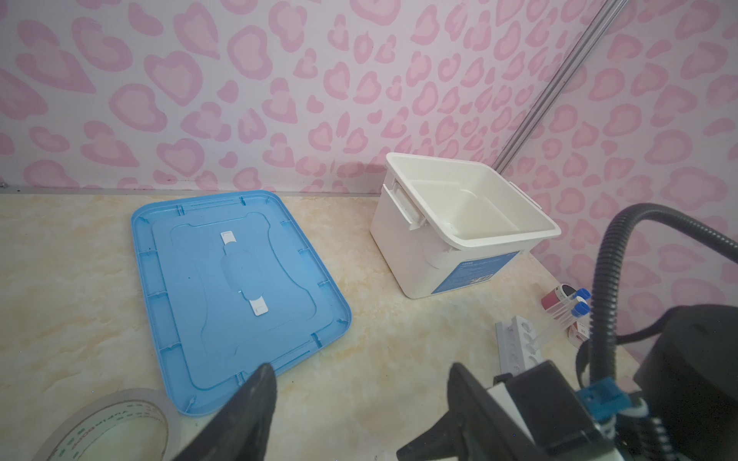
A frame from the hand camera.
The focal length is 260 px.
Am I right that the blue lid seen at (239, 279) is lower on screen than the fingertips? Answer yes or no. No.
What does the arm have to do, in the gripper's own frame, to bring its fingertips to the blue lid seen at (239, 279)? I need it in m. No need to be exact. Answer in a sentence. The gripper should go 0.18 meters to the left, 0.16 meters down and 0.27 meters forward.
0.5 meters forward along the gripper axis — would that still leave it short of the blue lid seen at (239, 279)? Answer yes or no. No.
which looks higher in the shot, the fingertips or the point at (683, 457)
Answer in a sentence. In the shot, the fingertips appear higher than the point at (683, 457).
